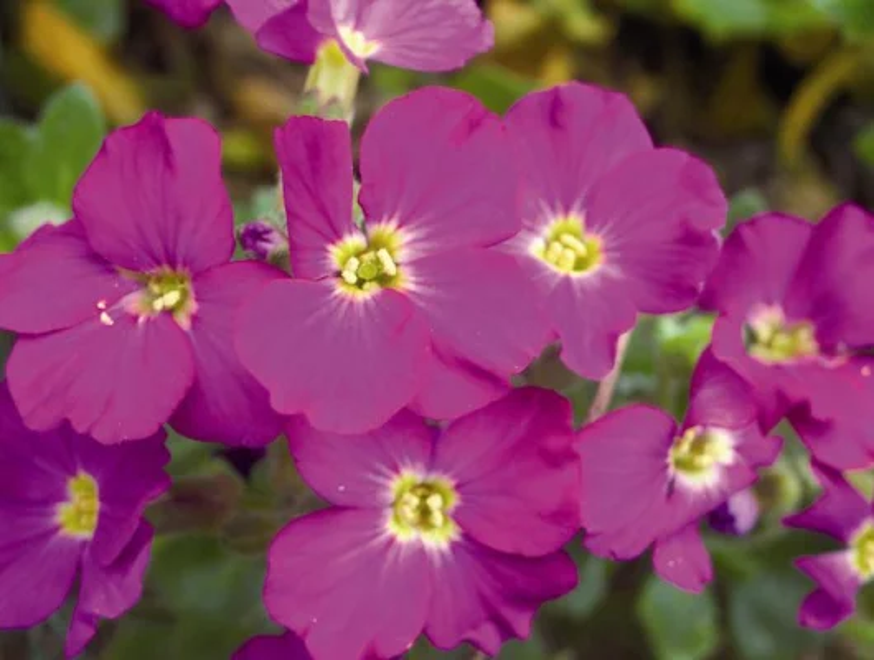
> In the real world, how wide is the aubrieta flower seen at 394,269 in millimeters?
Something like 17mm.
